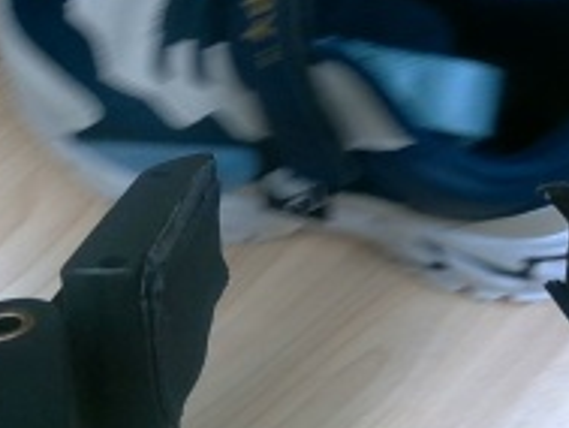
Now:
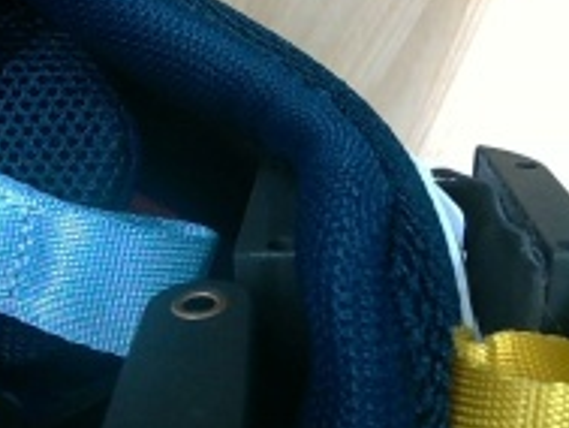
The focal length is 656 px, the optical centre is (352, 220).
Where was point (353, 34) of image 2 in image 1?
out of view
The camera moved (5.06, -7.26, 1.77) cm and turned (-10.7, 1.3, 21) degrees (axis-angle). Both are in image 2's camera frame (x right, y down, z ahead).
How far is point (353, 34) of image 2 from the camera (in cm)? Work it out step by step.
In image 1: out of view, so can't triangulate
Estimated depth ≈ 22.8 cm
